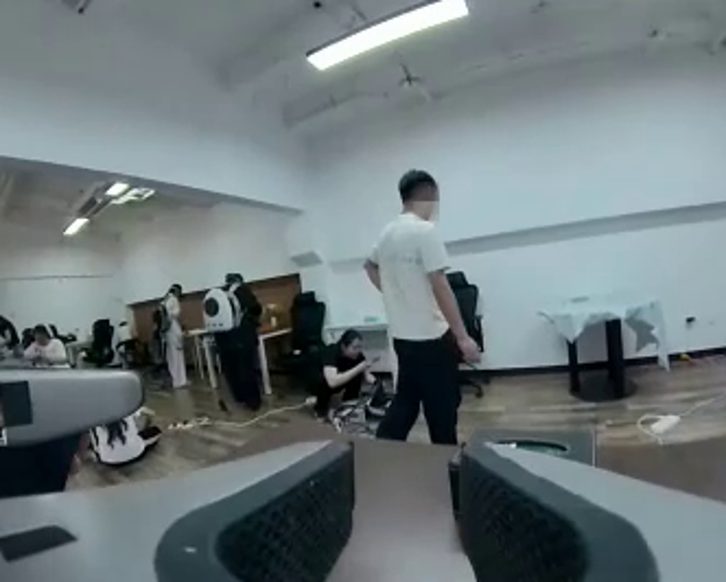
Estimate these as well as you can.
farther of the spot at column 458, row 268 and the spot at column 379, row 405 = spot at column 458, row 268
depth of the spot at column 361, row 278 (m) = 4.26
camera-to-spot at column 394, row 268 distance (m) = 1.65
